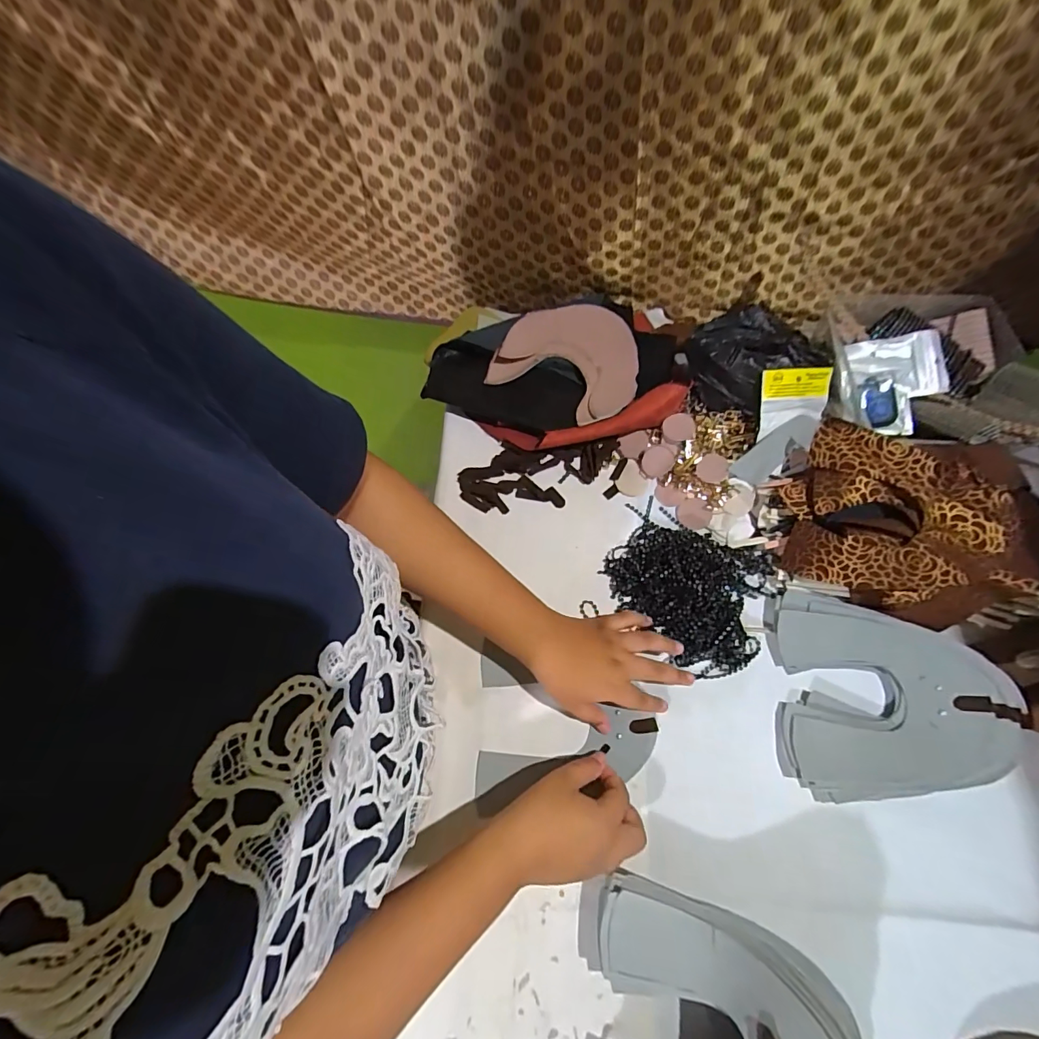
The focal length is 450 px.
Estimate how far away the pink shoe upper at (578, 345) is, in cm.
53.2
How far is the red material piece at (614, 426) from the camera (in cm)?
49.8
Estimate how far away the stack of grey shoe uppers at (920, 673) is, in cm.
40.0
